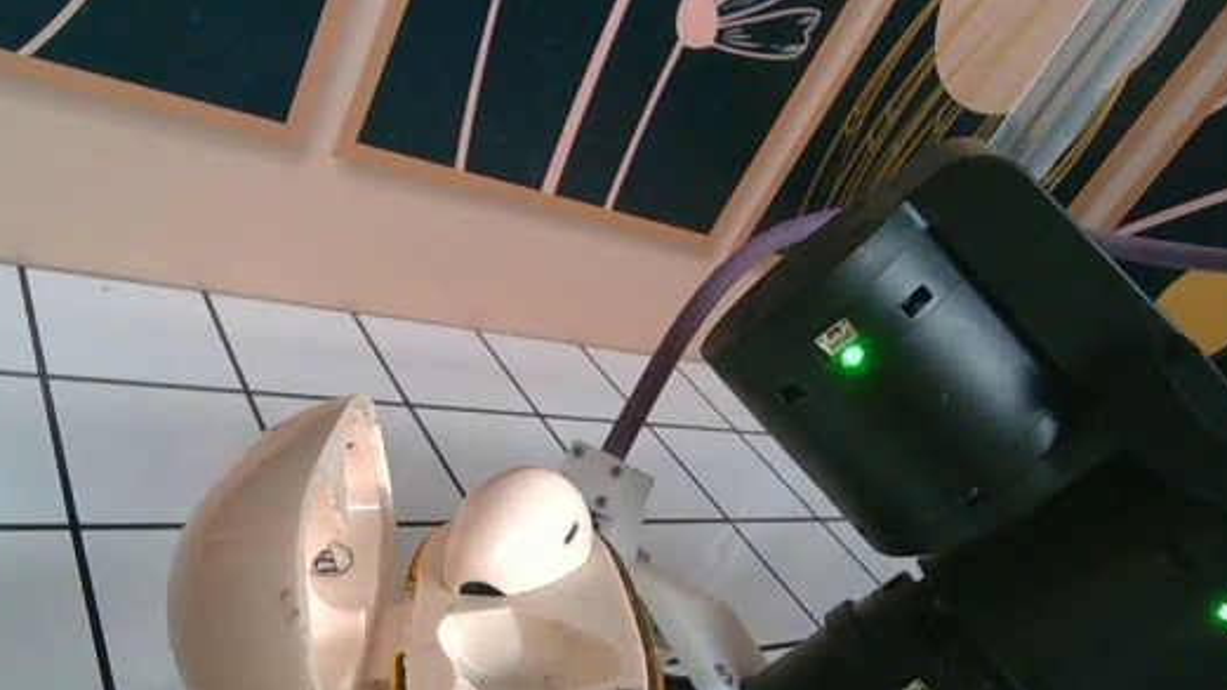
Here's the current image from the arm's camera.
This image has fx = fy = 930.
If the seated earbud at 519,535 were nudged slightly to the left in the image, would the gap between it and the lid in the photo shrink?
Yes.
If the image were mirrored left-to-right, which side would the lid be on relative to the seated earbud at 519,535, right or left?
Right.
